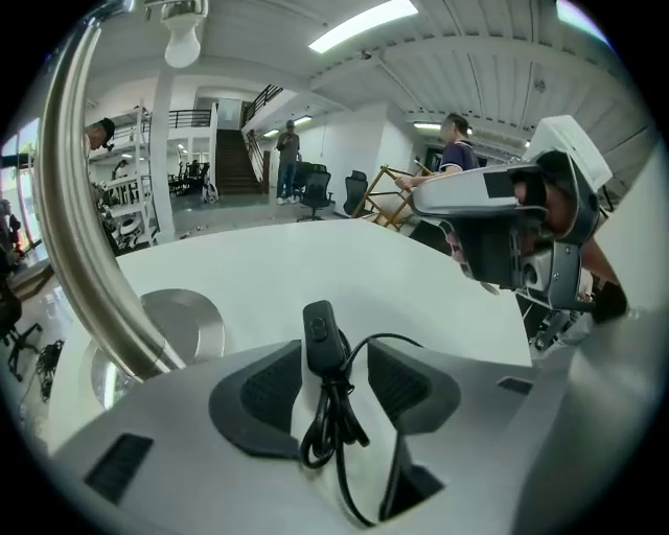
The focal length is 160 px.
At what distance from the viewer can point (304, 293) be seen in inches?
8.31

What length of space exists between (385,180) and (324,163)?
169.9 centimetres

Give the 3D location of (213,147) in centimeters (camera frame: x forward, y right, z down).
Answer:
(289.5, -316.6, -313.7)

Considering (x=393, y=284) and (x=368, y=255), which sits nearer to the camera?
(x=393, y=284)

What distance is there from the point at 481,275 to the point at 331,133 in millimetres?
4708

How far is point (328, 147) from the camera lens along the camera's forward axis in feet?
11.516

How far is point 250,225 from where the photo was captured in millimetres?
2594

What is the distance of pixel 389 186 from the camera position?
3.427 meters

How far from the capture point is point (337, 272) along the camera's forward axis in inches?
10.55

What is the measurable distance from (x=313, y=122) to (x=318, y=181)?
2.633 m

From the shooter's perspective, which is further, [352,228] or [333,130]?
[333,130]

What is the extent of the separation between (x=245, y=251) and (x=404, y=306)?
0.293 m

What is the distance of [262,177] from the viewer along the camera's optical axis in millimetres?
4042

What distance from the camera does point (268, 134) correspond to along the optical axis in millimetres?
4424

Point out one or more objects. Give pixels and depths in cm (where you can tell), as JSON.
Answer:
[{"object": "bulb", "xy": [184, 37]}, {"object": "bundled cord", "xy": [328, 413]}, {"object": "black inline switch", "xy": [320, 332], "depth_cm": 11.2}]

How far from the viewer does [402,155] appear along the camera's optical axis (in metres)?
3.202

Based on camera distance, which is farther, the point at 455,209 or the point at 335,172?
the point at 335,172

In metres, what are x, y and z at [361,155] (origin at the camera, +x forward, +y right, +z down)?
(3.001, 0.568, -2.473)
